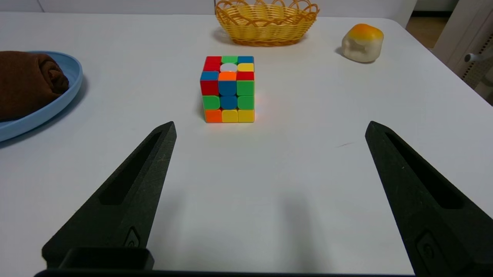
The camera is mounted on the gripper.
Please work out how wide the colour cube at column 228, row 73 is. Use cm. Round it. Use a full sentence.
The colour cube at column 228, row 73 is approximately 6 centimeters in width.
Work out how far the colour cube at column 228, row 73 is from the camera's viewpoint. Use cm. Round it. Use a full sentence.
From the lens, the colour cube at column 228, row 73 is about 26 centimeters away.
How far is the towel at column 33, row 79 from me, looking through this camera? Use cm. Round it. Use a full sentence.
The camera sees the towel at column 33, row 79 at a depth of 27 centimeters.
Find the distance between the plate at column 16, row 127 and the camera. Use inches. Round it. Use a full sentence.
The plate at column 16, row 127 has a depth from the camera of 10 inches.
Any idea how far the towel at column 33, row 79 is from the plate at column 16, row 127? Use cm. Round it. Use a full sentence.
As the crow flies, the towel at column 33, row 79 to the plate at column 16, row 127 is 6 centimeters.
